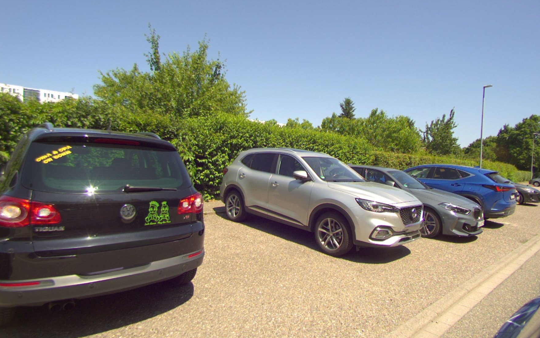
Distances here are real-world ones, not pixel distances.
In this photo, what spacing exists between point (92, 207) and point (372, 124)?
61.6 feet

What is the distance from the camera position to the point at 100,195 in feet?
7.43

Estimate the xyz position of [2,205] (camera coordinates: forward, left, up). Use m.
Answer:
(2.20, 1.92, -0.25)

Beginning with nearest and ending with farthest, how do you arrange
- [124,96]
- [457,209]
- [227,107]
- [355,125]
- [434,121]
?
[457,209] → [124,96] → [227,107] → [355,125] → [434,121]

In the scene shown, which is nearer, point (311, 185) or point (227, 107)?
point (311, 185)

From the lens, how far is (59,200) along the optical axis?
2.22m

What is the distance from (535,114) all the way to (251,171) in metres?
89.1

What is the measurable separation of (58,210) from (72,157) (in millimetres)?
426

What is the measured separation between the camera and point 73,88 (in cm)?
732

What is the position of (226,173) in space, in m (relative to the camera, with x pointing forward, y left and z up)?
(7.07, 1.00, -0.09)

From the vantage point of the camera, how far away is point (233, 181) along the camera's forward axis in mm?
6839

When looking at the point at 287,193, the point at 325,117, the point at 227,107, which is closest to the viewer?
the point at 287,193

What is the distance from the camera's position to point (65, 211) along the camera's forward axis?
2.20 m

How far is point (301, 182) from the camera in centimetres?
540

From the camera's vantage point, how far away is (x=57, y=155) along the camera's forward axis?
2361mm

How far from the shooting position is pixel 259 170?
6515mm

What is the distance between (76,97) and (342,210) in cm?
629

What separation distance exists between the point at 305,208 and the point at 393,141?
56.7 feet

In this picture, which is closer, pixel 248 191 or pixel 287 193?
pixel 287 193

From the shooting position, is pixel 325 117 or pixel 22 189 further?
pixel 325 117

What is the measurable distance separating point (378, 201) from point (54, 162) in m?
3.97

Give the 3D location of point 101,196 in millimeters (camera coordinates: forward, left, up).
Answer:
(2299, 1271, -196)

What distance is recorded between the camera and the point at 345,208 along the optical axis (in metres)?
4.67
